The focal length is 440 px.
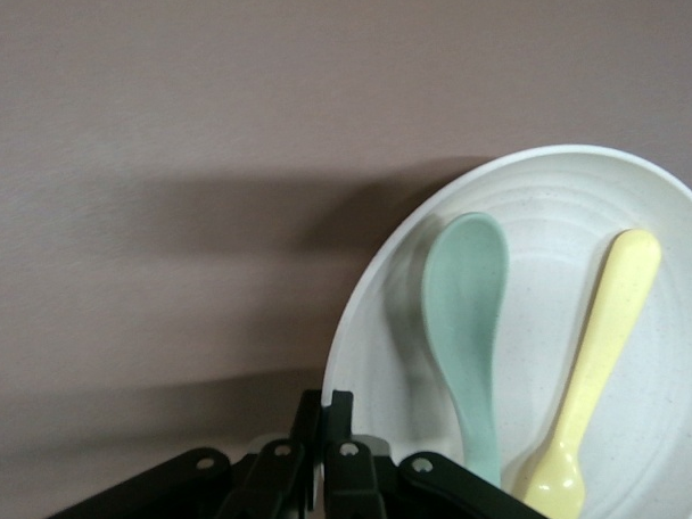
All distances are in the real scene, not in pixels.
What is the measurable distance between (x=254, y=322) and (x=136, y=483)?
0.077 metres

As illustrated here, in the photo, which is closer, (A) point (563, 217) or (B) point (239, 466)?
(B) point (239, 466)

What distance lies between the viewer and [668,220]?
0.625 feet

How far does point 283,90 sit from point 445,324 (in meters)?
0.110

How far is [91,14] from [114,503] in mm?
151

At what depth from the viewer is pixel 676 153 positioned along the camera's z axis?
0.205m

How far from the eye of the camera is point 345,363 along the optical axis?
169 mm

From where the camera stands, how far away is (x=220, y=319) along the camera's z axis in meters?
0.169

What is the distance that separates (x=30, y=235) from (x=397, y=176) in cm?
13.5

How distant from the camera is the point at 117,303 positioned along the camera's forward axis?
0.529 ft

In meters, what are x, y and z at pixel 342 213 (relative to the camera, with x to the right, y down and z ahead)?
(-0.002, -0.018, 0.175)

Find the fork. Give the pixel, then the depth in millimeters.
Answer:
[595,354], 196 millimeters

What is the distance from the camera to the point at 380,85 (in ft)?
0.568

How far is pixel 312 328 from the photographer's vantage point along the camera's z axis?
17.7 cm

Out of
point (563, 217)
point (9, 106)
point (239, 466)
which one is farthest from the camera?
point (563, 217)

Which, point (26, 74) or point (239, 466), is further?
point (26, 74)

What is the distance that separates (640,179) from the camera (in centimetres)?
18.2

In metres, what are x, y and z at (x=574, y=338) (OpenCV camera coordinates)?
(0.104, 0.036, 0.198)

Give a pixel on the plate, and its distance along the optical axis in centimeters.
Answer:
(534,206), 17.8 centimeters
